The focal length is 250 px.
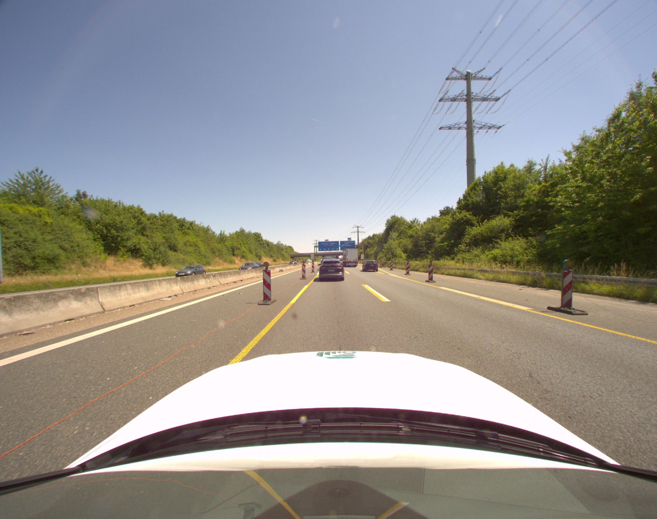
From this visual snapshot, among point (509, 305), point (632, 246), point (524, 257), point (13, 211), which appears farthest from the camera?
point (13, 211)

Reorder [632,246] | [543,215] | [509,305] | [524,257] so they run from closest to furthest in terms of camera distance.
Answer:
[509,305], [632,246], [524,257], [543,215]

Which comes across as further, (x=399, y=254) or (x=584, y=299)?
(x=399, y=254)

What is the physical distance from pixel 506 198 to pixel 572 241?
1476 cm

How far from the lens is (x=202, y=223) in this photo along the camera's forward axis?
63.8m

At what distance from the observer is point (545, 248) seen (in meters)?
17.8

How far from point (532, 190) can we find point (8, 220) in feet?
166

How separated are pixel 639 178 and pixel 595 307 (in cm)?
1041

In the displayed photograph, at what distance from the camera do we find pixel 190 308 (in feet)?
25.9

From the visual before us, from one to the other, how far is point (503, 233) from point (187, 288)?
25007 millimetres

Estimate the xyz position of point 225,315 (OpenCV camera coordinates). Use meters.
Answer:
(-2.99, 1.59, 6.86)

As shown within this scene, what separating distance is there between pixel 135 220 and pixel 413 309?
49476 mm

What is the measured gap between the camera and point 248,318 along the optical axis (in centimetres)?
654

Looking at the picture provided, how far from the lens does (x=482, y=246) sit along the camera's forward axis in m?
24.4

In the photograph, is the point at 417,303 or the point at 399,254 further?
the point at 399,254

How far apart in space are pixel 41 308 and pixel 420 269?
1203 inches

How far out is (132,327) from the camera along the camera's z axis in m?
5.67

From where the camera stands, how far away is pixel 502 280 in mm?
16106

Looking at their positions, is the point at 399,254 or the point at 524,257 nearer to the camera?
the point at 524,257

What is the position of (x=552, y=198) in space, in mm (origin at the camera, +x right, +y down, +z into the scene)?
(18423, -4938, 20630)

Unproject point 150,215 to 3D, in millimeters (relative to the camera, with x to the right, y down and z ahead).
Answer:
(-33955, -7808, 45769)

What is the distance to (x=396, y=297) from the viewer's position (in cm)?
974

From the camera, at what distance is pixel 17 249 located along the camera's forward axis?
556 inches
